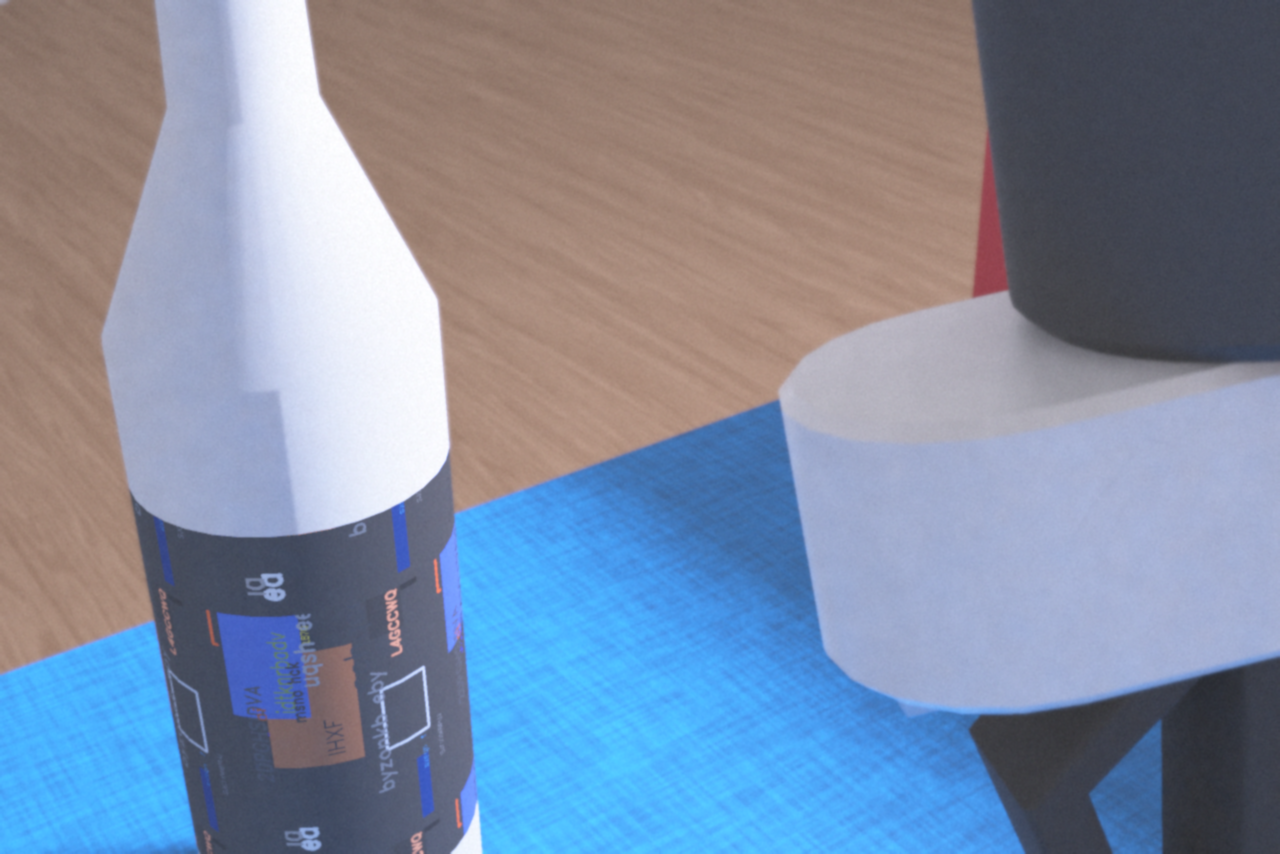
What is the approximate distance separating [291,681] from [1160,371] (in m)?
0.248

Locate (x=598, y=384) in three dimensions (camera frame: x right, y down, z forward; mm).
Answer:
(-57, -58, 2227)

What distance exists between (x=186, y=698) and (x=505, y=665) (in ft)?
0.609

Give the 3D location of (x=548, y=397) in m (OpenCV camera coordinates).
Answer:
(-0.124, -0.040, 2.195)

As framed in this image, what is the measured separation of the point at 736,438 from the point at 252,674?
1.188 ft

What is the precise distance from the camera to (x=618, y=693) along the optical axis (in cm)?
54.9

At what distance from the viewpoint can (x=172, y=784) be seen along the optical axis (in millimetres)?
512

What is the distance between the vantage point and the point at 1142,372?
181 millimetres

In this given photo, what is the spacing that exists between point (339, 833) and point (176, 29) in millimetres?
195

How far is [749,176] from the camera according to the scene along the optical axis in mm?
2973

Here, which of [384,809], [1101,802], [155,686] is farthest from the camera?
[155,686]

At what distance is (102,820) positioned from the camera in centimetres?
49.7

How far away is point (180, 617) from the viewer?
1.234 feet

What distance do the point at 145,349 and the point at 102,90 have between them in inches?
135.41

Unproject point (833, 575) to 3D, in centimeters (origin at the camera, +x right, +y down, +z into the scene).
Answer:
(2.4, 1.8, 19.7)

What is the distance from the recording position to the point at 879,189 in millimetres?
2901

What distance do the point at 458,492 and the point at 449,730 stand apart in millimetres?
1572

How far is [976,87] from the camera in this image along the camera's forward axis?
3.451 meters

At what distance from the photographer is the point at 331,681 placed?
0.378 metres

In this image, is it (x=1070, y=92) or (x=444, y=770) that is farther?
(x=444, y=770)

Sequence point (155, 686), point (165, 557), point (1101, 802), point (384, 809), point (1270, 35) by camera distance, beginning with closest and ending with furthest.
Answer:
1. point (1270, 35)
2. point (165, 557)
3. point (384, 809)
4. point (1101, 802)
5. point (155, 686)

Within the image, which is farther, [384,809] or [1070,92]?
[384,809]
